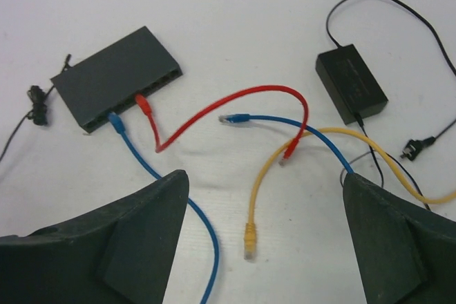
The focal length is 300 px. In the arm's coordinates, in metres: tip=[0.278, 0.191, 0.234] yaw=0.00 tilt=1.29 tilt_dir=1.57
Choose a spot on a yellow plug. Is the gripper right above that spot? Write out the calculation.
Yellow plug: at (251, 227)
Going straight down, the gripper lands at: (269, 235)
Offset right in the image ≈ -0.021 m
Offset up in the image ≈ 0.008 m
Image right, in the arm's axes = (cos(yaw), sin(yaw)) = (cos(0.00), sin(0.00)) = (1.000, 0.000)
Image up, in the arm's axes = (-sin(yaw), cos(yaw)) = (0.000, 1.000)
Move = offset right * image right + offset up * image up = -0.021 * (1.000, 0.000) + 0.008 * (0.000, 1.000) = (-0.021, 0.008) m
Goal = tip + move = (0.278, 0.191) + (-0.021, 0.008) = (0.257, 0.199) m
Distance to move = sqrt((-0.021)^2 + 0.008^2) = 0.022 m
Lined up (within 0.02 m)? 0.022 >= 0.02, so no
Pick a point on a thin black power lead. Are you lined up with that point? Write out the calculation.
Thin black power lead: at (416, 146)
Going straight down, the gripper lands at: (269, 235)
Offset right in the image ≈ 0.191 m
Offset up in the image ≈ 0.108 m
Image right, in the arm's axes = (cos(yaw), sin(yaw)) = (cos(0.00), sin(0.00)) = (1.000, 0.000)
Image up, in the arm's axes = (-sin(yaw), cos(yaw)) = (0.000, 1.000)
Move = offset right * image right + offset up * image up = 0.191 * (1.000, 0.000) + 0.108 * (0.000, 1.000) = (0.191, 0.108) m
Goal = tip + move = (0.278, 0.191) + (0.191, 0.108) = (0.469, 0.299) m
Distance to move = sqrt(0.191^2 + 0.108^2) = 0.219 m
Lined up (within 0.02 m)? 0.219 >= 0.02, so no
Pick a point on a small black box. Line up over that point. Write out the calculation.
Small black box: at (359, 99)
Going straight down, the gripper lands at: (269, 235)
Offset right in the image ≈ 0.121 m
Offset up in the image ≈ 0.170 m
Image right, in the arm's axes = (cos(yaw), sin(yaw)) = (cos(0.00), sin(0.00)) = (1.000, 0.000)
Image up, in the arm's axes = (-sin(yaw), cos(yaw)) = (0.000, 1.000)
Move = offset right * image right + offset up * image up = 0.121 * (1.000, 0.000) + 0.170 * (0.000, 1.000) = (0.121, 0.170) m
Goal = tip + move = (0.278, 0.191) + (0.121, 0.170) = (0.399, 0.361) m
Distance to move = sqrt(0.121^2 + 0.170^2) = 0.209 m
Lined up to begin with (within 0.02 m)? 0.209 >= 0.02, so no
